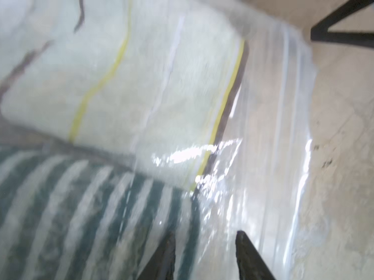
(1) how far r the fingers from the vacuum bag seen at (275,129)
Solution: ~5.9 in
